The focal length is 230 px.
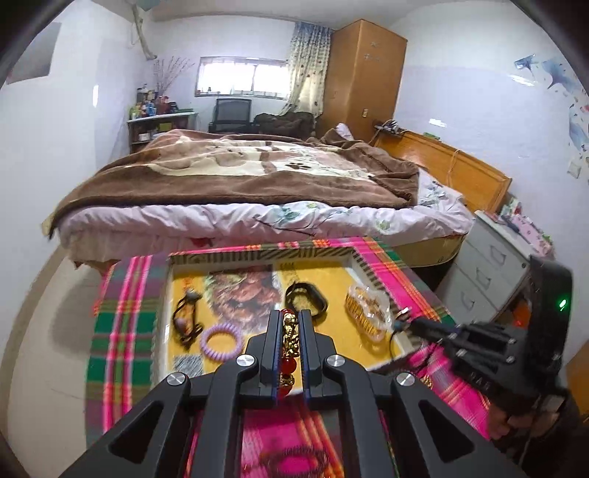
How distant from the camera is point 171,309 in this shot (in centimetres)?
28.0

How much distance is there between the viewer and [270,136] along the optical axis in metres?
1.78

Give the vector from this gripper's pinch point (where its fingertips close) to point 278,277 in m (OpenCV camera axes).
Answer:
(-0.022, -0.002, 0.235)

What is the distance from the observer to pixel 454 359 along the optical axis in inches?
4.90

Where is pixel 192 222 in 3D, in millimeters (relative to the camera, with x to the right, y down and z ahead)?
(-284, -99, 596)

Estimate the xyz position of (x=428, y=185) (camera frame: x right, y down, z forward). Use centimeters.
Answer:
(81.6, -43.1, 113.0)

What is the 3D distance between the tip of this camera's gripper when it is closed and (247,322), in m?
0.17

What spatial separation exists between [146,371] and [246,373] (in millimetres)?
222

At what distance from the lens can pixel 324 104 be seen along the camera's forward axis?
2.23 meters

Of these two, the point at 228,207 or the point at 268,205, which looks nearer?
the point at 228,207

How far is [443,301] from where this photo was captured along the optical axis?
1.03 metres

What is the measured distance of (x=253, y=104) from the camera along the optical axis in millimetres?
2243

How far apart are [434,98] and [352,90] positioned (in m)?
0.79

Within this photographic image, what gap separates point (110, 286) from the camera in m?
0.28

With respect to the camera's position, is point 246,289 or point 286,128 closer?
point 246,289

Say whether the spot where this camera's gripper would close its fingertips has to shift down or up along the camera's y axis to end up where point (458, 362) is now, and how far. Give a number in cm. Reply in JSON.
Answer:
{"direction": "down", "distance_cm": 4.3}

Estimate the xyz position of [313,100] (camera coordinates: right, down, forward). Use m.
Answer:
(0.264, -1.907, 2.253)

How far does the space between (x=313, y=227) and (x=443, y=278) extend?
2.835 ft

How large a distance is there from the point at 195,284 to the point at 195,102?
8.954 feet

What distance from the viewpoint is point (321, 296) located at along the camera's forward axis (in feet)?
1.05

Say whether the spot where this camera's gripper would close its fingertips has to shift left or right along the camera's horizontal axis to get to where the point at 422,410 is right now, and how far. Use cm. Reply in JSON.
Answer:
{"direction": "right", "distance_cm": 4.5}

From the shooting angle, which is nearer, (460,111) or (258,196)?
(258,196)

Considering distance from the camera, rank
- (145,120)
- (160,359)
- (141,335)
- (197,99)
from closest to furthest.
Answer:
(160,359) < (141,335) < (145,120) < (197,99)

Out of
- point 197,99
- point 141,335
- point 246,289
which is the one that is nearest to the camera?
point 141,335

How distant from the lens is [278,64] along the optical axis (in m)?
2.02

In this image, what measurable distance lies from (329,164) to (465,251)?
37.06 inches

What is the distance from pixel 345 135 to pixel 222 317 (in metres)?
2.10
